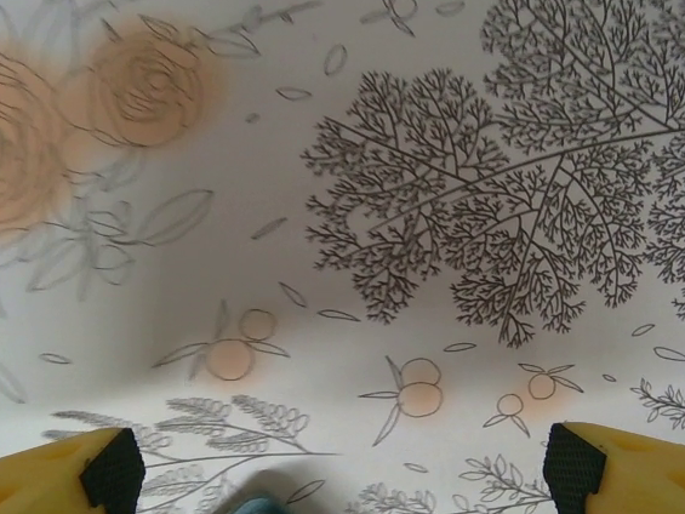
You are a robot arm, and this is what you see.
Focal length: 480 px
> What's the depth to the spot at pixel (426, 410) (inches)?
4.6 inches
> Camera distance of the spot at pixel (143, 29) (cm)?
11.0 centimetres
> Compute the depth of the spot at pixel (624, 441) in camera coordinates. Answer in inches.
3.1 inches
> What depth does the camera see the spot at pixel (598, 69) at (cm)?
11.3 centimetres
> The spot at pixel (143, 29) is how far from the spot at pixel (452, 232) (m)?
0.087 metres
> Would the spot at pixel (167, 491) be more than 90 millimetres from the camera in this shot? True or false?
true
